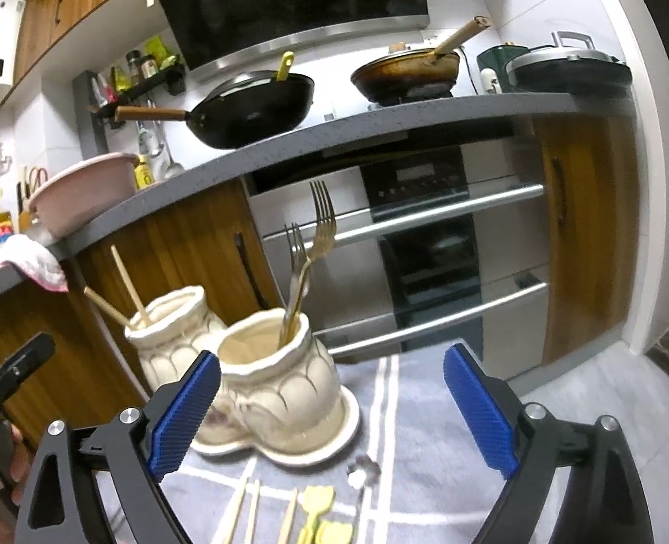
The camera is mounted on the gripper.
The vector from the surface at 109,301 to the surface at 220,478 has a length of 55.0 centimeters.
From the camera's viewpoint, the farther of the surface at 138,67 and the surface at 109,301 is the surface at 138,67.
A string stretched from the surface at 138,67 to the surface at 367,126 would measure 98.4 centimeters.
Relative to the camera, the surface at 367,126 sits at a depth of 43.7 centimeters.
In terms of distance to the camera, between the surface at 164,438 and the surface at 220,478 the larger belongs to the surface at 220,478.
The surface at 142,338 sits 18.9 centimeters from the camera.
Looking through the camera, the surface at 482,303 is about 58.3 centimeters away.
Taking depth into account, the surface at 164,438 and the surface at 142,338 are 16.0 centimeters apart.
